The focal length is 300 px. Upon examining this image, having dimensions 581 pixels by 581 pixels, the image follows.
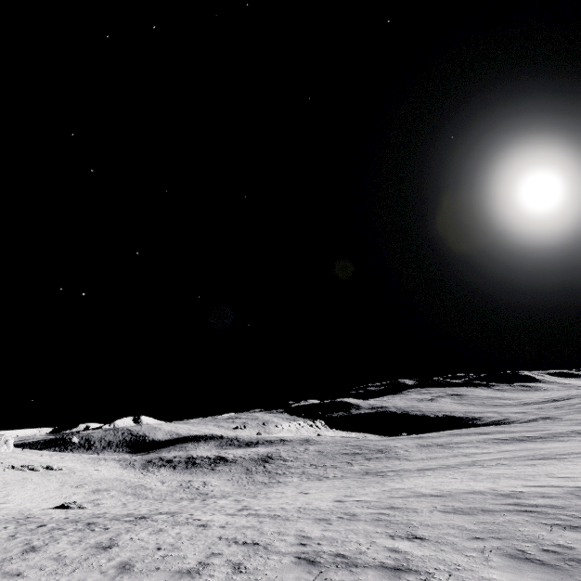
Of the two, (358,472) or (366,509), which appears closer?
(366,509)

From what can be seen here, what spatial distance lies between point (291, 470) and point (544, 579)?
4113 centimetres

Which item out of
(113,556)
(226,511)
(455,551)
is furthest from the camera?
(226,511)

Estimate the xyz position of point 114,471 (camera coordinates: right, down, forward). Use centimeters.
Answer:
(-2800, 2933, 4724)

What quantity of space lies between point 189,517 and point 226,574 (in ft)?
28.0

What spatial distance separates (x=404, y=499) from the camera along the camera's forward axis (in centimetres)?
1224

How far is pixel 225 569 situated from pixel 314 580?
2.02 m

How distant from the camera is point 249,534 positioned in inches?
337

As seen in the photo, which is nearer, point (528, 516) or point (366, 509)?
point (528, 516)

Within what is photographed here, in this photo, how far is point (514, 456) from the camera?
2631cm

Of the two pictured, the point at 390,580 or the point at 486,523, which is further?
the point at 486,523

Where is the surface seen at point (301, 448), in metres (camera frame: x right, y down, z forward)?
(2.17, 32.26, 59.33)

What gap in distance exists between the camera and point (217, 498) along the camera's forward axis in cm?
2528

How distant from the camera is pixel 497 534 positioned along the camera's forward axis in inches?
274

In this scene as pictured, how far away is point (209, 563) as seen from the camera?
6.23 meters

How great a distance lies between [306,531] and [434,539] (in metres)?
3.40

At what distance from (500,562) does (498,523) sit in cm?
268

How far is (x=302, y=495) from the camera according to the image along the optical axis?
1956 centimetres

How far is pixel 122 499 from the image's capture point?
87.3 feet

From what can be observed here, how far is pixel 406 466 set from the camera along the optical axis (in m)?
31.4

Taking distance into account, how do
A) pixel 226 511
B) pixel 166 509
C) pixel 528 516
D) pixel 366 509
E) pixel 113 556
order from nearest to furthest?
pixel 113 556 → pixel 528 516 → pixel 366 509 → pixel 226 511 → pixel 166 509

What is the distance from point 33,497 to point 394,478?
30020 millimetres

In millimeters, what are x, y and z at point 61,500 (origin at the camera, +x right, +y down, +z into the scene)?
(-19066, 17753, 24730)
